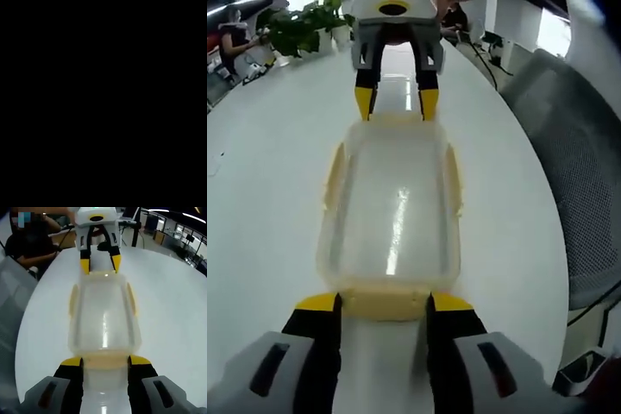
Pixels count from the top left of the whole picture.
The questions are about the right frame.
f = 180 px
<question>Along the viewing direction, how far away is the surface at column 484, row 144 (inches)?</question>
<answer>It's about 9.2 inches away.</answer>
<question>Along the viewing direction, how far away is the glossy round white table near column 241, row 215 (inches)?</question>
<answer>It's about 6.4 inches away.</answer>
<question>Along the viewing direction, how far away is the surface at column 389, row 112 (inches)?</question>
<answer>It's about 10.0 inches away.</answer>
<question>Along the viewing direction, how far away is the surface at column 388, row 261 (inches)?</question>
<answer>It's about 5.9 inches away.</answer>
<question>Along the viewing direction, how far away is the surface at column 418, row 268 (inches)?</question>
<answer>It's about 5.9 inches away.</answer>
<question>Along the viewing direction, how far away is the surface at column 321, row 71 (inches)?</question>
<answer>It's about 14.4 inches away.</answer>
